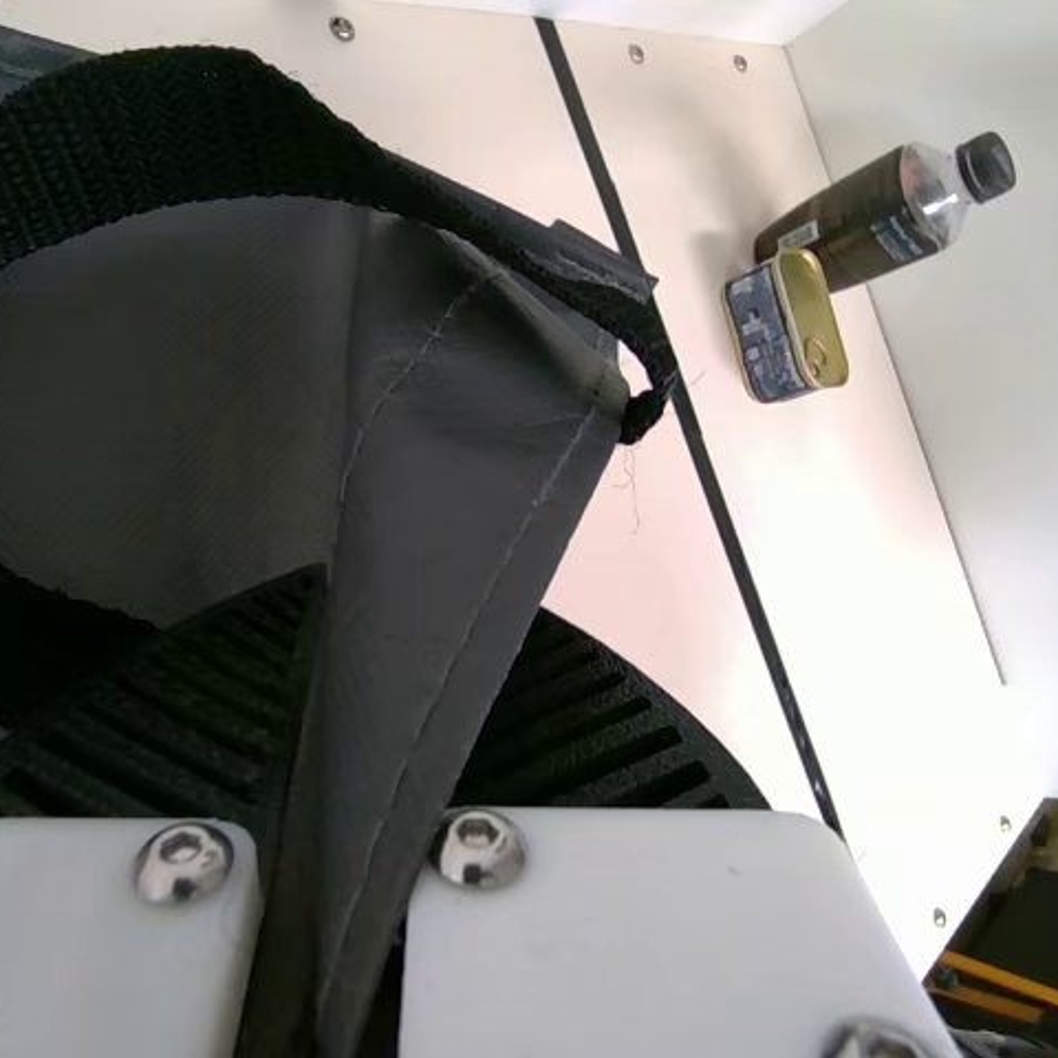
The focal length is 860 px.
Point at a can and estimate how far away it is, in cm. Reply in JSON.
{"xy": [787, 342], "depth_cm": 59.6}
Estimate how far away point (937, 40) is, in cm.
67.4
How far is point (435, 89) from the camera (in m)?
0.50
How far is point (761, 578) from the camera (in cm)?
59.2
